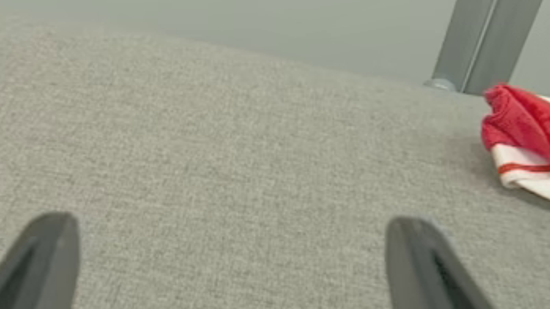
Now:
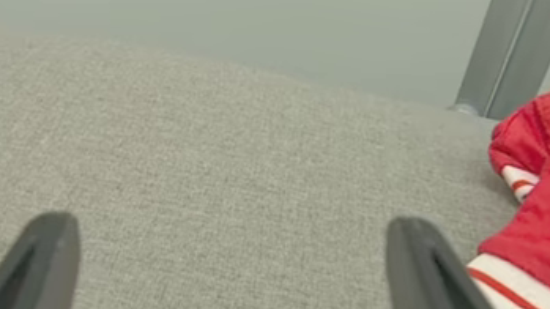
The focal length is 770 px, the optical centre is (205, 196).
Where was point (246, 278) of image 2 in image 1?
[207, 275]
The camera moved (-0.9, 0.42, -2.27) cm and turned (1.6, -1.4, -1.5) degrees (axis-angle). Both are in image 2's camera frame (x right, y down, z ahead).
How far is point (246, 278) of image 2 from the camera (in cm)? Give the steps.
In image 1: (207, 275)
Lens distortion: small
Corrected for the turn = (207, 275) rotated by (-1.6, 1.4, 1.5) degrees = (223, 297)
Parallax in x = 223 - 246 = -23 px
Pixels from centre = 223 - 205 = 18 px
Depth = (focal length * move right - pixels from centre * move ahead) / parallax = (770 * (-0.9) - 18 * (-2.27)) / (-23) = (-693 - (-40.86)) / (-23) = -652.14 / (-23) = 28.4 cm
